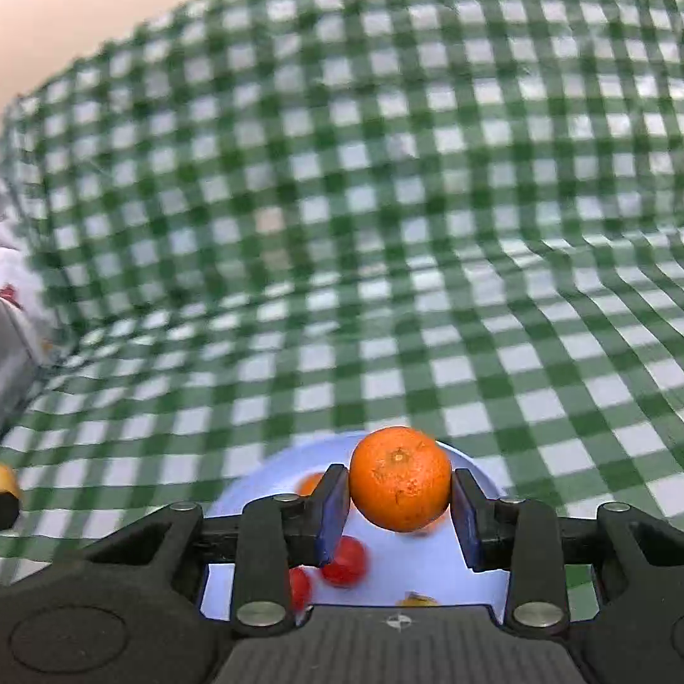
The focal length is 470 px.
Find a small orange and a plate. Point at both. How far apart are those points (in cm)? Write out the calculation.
Small orange: at (399, 472), depth ≈ 13.0 cm
Plate: at (406, 562), depth ≈ 26.7 cm
Difference in the image plane ≈ 8.9 cm
Depth difference = 26.7 − 13.0 = 13.7 cm
Straight-line distance = √(difference in the image plane² + depth difference²) = √(8.9² + 13.7²) = 16.3 cm
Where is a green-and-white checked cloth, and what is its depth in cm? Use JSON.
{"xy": [525, 211], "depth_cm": 60.0}
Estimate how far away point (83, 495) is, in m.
0.34
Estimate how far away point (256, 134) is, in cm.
52.2
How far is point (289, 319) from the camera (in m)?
0.53
